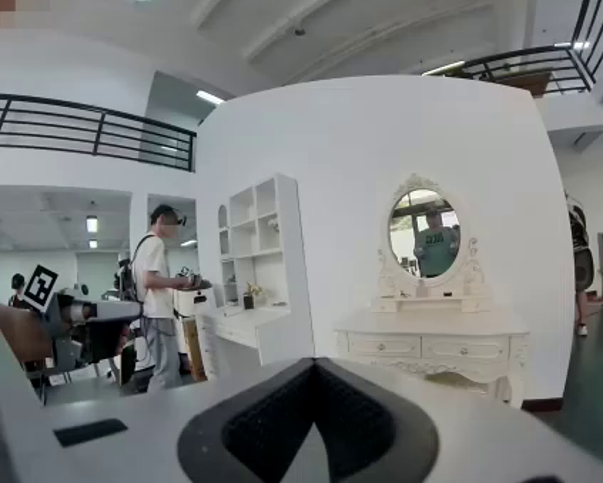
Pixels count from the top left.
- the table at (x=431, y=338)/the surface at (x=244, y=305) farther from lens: The surface at (x=244, y=305)
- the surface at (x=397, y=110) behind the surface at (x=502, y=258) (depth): 0.41m
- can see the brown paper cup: N
